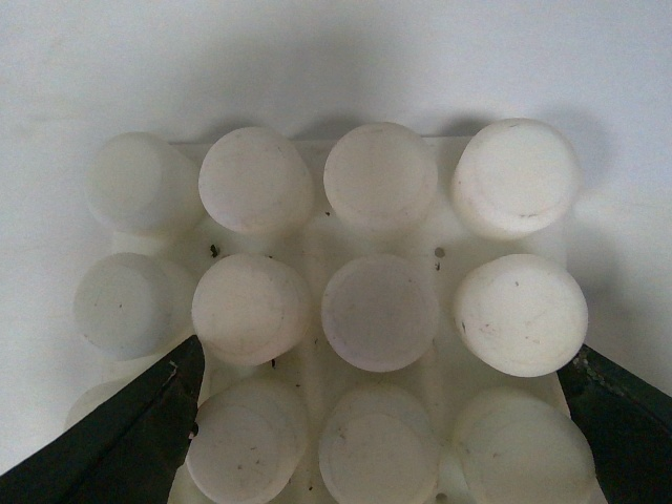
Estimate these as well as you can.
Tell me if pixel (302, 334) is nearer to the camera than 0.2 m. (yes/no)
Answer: Yes
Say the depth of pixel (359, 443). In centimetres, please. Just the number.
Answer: 8.6
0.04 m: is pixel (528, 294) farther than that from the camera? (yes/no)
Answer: Yes
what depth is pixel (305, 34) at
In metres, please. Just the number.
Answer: 0.128
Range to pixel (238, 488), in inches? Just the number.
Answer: 3.4
